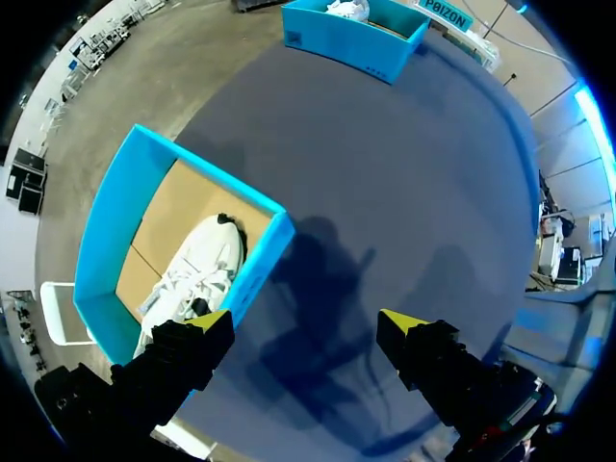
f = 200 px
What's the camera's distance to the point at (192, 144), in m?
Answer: 0.343
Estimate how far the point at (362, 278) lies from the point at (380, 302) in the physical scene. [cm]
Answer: 5.5
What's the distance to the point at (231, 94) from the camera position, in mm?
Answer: 353
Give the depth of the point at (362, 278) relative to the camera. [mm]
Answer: 319
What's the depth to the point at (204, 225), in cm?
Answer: 26.4
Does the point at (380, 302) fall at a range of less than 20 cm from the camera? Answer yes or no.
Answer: No.
